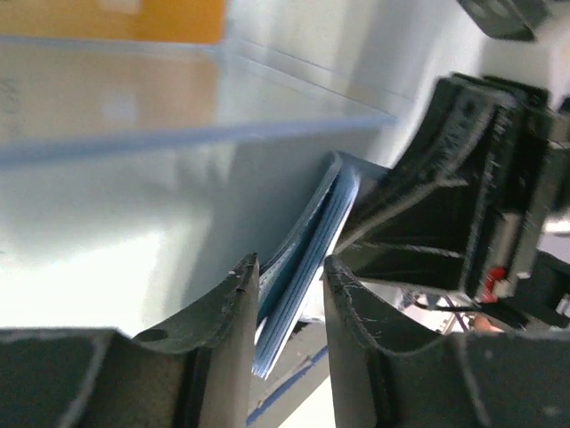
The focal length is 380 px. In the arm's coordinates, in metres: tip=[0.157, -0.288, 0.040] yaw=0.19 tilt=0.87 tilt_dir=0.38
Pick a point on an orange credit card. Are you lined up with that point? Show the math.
Orange credit card: pixel (179, 21)
Where the gripper would land if lowered straight down: (237, 227)
Error right in the picture ~ -0.018 m
Error up in the picture ~ 0.088 m
Picture right, in the arm's axes = (cos(yaw), sin(yaw)) = (cos(0.19), sin(0.19)) = (0.982, 0.189)
Picture up, in the arm's axes = (-sin(yaw), cos(yaw)) = (-0.189, 0.982)
Move = error right * picture right + error up * picture up = -0.018 * (0.982, 0.189) + 0.088 * (-0.189, 0.982) = (-0.034, 0.083) m
New position = tip + move = (0.157, -0.288) + (-0.034, 0.083) = (0.123, -0.205) m
Length of the move = sqrt((-0.034)**2 + 0.083**2) = 0.090 m
Lined up (within 0.02 m)? 0.090 >= 0.02, so no
